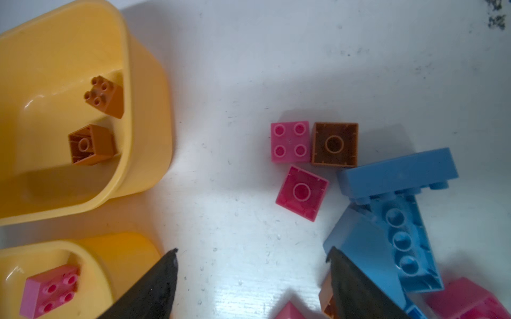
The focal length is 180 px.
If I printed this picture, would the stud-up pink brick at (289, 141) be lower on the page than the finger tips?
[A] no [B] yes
[A]
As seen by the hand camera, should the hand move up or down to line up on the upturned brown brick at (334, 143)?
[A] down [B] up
[B]
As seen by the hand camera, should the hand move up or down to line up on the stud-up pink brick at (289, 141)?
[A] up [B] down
[A]
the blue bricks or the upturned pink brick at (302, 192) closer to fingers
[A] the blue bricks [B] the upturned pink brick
[B]
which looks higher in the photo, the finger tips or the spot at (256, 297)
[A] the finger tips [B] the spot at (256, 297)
[A]
